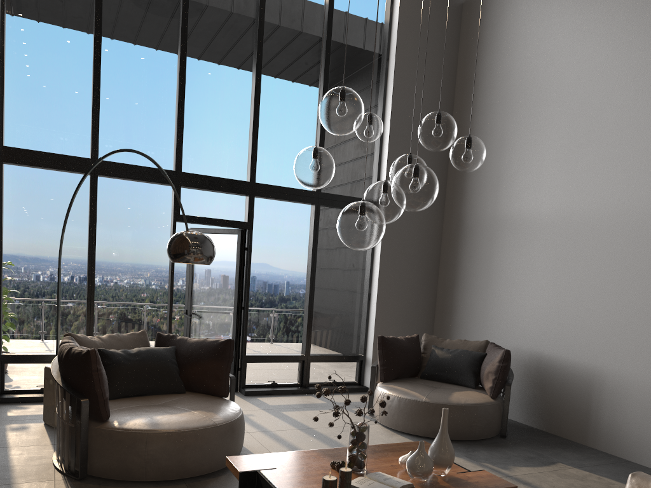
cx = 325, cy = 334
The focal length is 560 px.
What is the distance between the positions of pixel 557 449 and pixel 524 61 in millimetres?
4301

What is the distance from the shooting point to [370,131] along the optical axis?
322 cm

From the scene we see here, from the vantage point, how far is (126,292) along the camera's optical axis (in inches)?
242

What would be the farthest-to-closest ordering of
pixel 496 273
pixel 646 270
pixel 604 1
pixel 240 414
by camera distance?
1. pixel 496 273
2. pixel 604 1
3. pixel 646 270
4. pixel 240 414

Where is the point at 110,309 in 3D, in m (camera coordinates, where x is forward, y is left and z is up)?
(6.10, 2.35, 0.27)

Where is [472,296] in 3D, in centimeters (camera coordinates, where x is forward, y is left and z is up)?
(702, -185, 48)

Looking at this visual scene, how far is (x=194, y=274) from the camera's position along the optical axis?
23.1 feet

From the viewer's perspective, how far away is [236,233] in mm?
6628

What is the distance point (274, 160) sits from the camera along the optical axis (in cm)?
670

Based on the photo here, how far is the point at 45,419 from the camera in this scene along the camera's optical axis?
16.2 feet

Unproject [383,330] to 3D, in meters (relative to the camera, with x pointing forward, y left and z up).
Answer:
(7.35, -0.77, 0.06)

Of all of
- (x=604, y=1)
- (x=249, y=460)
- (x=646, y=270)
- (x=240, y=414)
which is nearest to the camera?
(x=249, y=460)

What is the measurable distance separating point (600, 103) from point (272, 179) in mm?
3583

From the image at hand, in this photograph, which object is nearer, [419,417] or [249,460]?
[249,460]

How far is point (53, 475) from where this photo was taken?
378cm

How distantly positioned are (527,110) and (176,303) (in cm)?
1861

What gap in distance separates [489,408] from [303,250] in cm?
305

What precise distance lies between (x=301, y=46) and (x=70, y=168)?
10.1 feet

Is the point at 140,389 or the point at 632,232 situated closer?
the point at 140,389

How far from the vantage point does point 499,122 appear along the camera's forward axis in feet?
21.8

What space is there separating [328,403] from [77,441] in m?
3.24

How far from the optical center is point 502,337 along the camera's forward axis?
21.4 ft

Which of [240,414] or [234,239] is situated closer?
[240,414]
